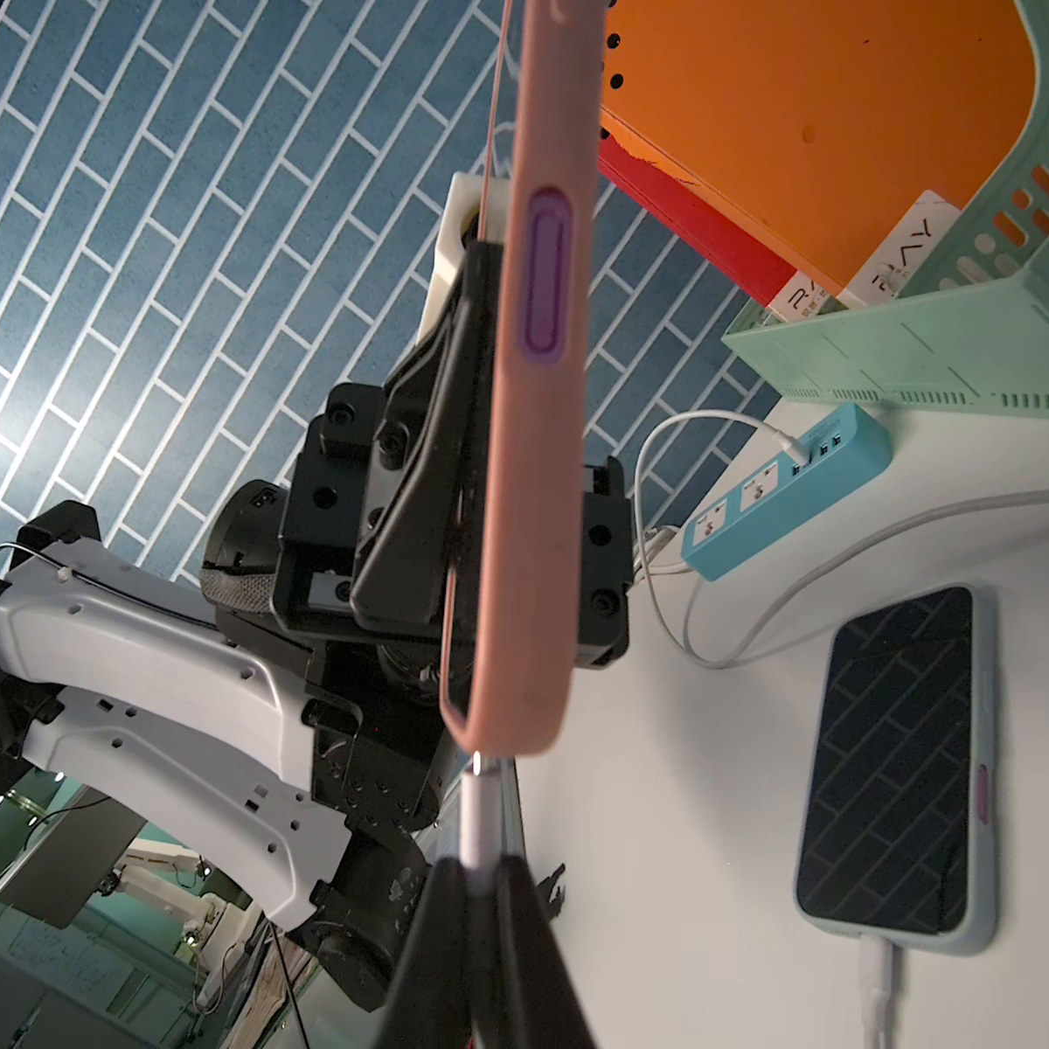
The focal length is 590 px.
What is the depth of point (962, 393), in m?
0.327
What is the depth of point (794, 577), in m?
0.392
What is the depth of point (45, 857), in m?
0.850
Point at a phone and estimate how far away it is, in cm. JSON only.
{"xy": [897, 836], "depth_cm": 22.8}
